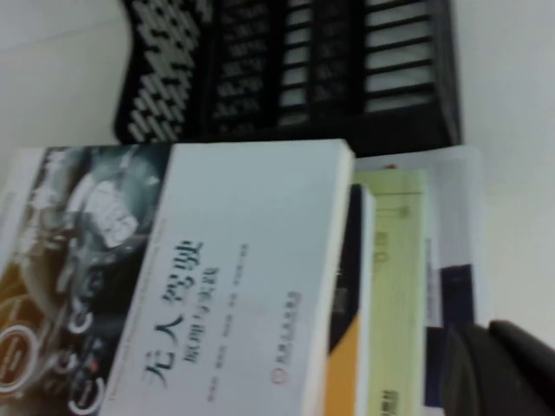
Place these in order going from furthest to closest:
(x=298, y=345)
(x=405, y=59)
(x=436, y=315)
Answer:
1. (x=405, y=59)
2. (x=436, y=315)
3. (x=298, y=345)

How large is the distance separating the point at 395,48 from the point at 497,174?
14.4 centimetres

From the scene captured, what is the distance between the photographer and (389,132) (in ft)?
1.098

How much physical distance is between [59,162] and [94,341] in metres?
0.122

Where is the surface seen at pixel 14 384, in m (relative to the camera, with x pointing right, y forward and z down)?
(-0.141, 0.285, 0.089)

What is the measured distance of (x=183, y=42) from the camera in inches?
18.01

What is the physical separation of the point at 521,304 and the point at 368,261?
0.126 meters

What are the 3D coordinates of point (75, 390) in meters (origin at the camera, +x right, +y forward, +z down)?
(-0.101, 0.268, 0.086)

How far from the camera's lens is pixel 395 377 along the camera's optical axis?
25.2 cm

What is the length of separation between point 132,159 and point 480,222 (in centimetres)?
21.0

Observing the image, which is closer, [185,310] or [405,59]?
[185,310]

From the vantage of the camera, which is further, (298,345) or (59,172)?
(59,172)

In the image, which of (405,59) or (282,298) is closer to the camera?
(282,298)

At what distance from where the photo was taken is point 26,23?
2.119ft

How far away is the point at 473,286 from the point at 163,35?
12.23 inches

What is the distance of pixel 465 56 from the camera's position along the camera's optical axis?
1.369ft

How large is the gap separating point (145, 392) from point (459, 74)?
325 mm

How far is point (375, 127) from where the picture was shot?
0.332 metres

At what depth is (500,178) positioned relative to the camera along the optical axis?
0.369 m

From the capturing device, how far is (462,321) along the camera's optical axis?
29.7 cm

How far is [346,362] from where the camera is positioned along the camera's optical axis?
0.816 ft

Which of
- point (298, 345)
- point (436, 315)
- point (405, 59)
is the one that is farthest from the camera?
point (405, 59)

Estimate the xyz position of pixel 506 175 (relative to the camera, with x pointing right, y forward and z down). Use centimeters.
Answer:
(16.0, 36.8, -3.0)
